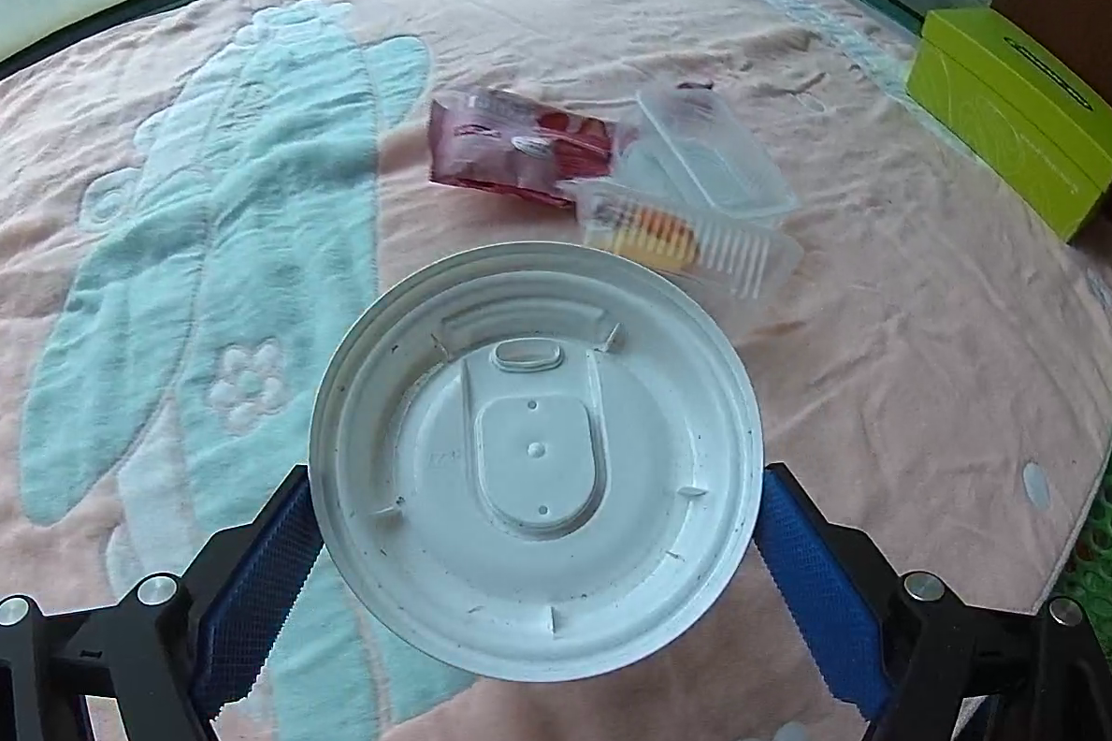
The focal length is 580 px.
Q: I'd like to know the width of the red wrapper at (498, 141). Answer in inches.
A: 3.6 inches
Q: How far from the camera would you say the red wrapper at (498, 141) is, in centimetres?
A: 26.1 centimetres
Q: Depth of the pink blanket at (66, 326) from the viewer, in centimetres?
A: 20.8 centimetres
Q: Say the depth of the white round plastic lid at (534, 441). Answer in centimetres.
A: 12.2 centimetres
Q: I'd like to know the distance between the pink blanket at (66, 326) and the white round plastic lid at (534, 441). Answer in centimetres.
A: 24.1 centimetres
